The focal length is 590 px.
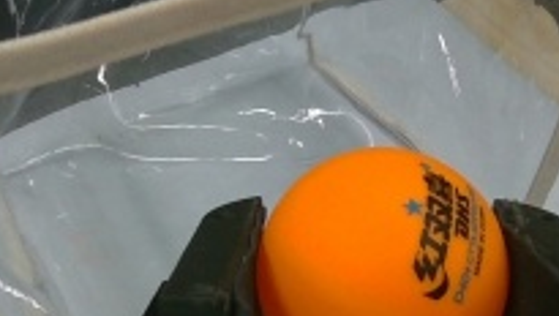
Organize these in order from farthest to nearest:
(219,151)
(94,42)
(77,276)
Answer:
(219,151), (77,276), (94,42)

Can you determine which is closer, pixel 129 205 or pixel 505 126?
pixel 129 205

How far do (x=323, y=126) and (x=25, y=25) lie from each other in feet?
0.592

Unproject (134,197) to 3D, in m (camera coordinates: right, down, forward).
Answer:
(-0.086, 0.024, 0.363)

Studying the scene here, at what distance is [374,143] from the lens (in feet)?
1.259

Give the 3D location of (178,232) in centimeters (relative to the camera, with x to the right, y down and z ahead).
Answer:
(-5.7, 4.4, 34.5)

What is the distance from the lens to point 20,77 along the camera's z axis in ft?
0.387

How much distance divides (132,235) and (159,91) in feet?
0.376

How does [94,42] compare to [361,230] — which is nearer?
[361,230]

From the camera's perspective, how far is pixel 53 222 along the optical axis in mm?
354

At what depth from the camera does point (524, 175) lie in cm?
29.0

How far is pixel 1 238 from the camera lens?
346 mm

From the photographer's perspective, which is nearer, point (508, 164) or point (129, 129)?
point (508, 164)

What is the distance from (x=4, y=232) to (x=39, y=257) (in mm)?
28

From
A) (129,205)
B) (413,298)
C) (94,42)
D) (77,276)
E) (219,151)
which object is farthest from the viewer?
(219,151)

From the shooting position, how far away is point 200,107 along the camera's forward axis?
16.03 inches

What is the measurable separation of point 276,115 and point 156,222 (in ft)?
0.355

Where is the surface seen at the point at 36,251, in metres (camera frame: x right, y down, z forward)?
(-0.135, 0.054, 0.341)

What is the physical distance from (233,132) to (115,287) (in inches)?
4.93

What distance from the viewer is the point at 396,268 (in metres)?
0.068

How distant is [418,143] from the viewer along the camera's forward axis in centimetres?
37.7

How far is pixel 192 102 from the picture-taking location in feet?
1.344

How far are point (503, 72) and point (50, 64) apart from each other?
0.372 m
